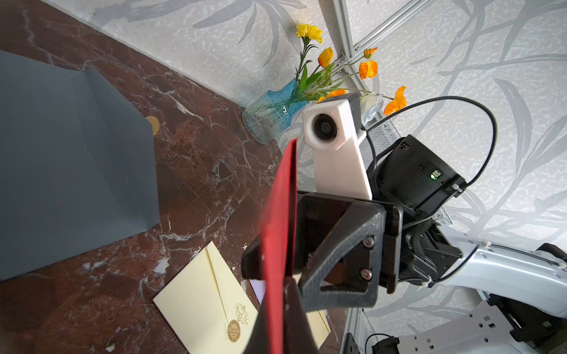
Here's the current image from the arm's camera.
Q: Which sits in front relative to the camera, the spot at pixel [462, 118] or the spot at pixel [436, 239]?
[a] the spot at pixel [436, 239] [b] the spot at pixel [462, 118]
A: a
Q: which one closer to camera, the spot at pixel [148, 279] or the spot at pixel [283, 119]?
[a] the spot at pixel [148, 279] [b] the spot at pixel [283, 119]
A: a
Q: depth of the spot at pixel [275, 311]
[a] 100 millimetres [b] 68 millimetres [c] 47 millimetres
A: b
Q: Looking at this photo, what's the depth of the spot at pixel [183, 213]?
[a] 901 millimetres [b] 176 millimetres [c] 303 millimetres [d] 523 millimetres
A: c
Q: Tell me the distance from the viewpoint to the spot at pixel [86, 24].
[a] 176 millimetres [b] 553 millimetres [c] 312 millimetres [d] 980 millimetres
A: c
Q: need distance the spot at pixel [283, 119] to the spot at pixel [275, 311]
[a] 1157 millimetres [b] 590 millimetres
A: b
